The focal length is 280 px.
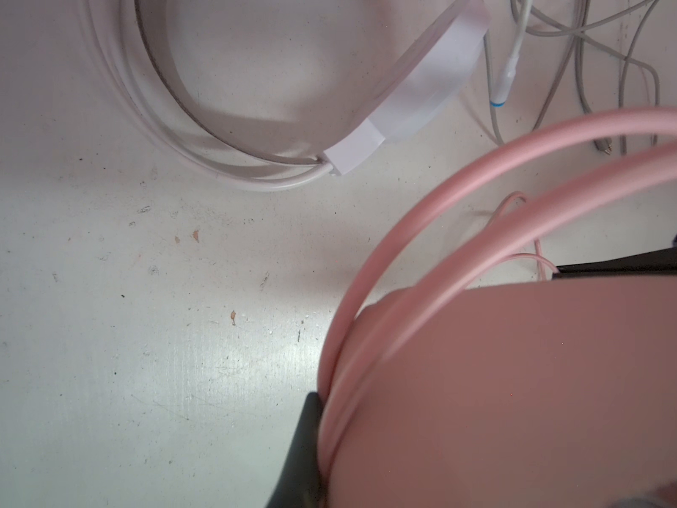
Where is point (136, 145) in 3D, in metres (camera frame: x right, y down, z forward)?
(-0.131, -0.066, 0.177)

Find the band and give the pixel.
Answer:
[411,224]

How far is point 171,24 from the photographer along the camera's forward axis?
17.7 cm

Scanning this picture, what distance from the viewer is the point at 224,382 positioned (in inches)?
8.67

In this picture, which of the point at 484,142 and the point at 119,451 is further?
the point at 484,142

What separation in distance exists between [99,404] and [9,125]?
0.556 ft

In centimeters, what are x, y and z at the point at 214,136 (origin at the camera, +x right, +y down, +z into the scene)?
(-8.8, -7.8, 19.6)

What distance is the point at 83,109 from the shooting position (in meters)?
0.164

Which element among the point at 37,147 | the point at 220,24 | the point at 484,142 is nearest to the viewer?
the point at 37,147

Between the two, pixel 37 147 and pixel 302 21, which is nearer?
pixel 37 147

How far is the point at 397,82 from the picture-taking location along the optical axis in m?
0.160

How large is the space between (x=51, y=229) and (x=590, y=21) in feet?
1.810

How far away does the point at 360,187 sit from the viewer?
246 mm

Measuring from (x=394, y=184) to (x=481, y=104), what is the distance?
0.414 ft

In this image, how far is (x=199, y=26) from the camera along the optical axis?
0.601 ft

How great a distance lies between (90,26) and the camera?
0.526 ft

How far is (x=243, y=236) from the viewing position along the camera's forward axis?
21.2 centimetres

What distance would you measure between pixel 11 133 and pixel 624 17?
24.19 inches
